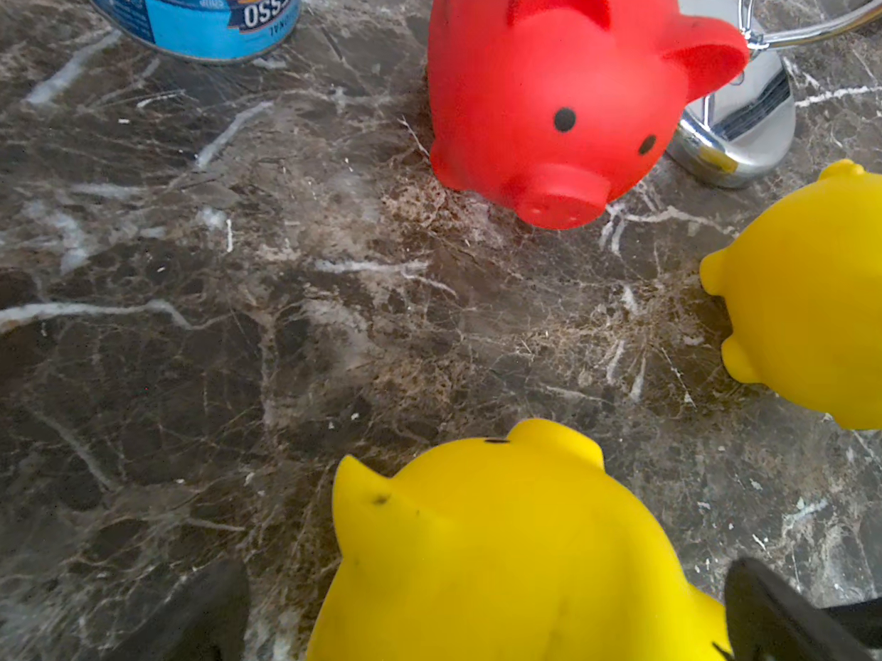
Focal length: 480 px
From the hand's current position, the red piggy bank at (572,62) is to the right.
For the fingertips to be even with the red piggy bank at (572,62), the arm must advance 106 millimeters.
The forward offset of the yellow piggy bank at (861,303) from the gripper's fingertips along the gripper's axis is 123 millimeters.
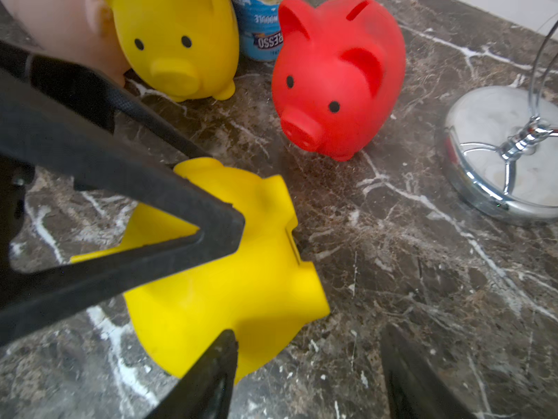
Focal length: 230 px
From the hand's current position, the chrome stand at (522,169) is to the right.
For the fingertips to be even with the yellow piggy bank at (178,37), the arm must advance 155 millimeters.
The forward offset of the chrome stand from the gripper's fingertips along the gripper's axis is 147 millimeters.
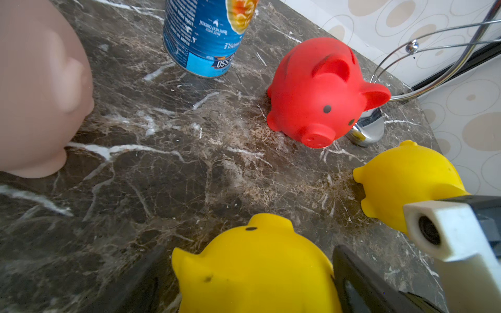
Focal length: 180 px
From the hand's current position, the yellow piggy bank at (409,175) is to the right.
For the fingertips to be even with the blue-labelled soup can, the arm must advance 131 millimeters.
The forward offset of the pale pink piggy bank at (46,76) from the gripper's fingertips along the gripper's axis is 23 millimeters.
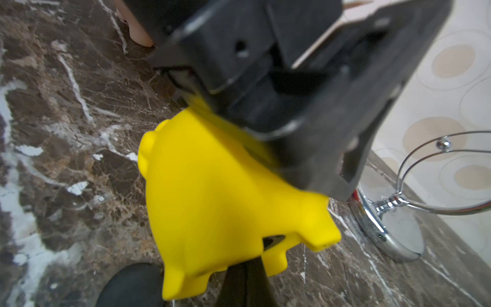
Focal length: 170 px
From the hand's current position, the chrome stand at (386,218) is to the right.
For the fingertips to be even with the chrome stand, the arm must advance 124 millimeters.
